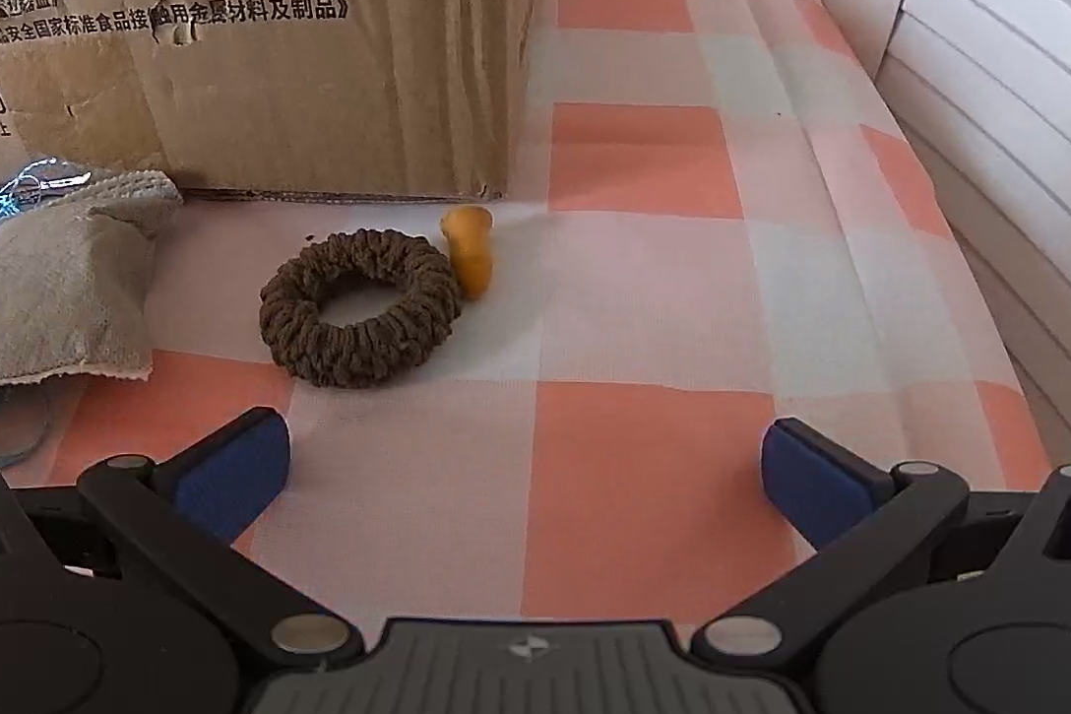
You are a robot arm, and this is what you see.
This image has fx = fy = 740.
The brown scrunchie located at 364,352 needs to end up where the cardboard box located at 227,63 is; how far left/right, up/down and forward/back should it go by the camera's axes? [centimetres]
left by 3.9; up by 6.9; forward by 1.1
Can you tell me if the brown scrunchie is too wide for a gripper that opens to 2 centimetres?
yes
